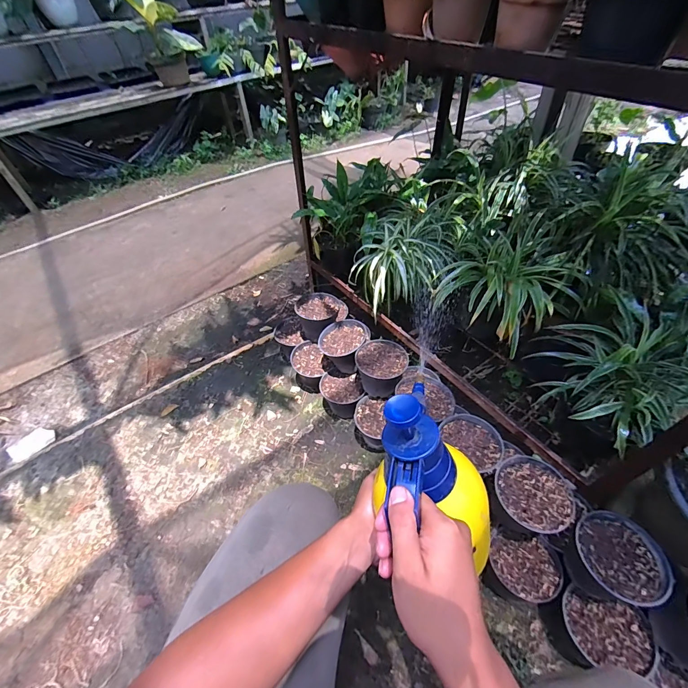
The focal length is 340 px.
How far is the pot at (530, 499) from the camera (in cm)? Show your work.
Opposite edges: (495, 493), (574, 493)
True span: about 14.5 cm
Apparent span = 574 - 495 = 79 px
Depth = focal length * true span / apparent span = 340 * 14.5 / 79 = 62.4 cm
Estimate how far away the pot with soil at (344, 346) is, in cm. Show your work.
Opposite edges: (361, 322), (340, 372)
True span: about 14.5 cm
Apparent span = sqrt((361 - 340)^2 + (372 - 322)^2) = 54 px
Depth = focal length * true span / apparent span = 340 * 14.5 / 54 = 91.3 cm
